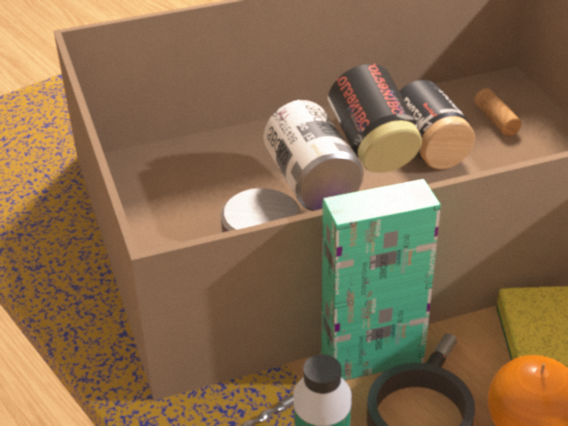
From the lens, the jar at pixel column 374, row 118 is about 96.5 centimeters away.
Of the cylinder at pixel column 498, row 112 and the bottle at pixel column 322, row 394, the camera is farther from the cylinder.
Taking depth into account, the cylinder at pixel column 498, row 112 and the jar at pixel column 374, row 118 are 27.5 centimeters apart.
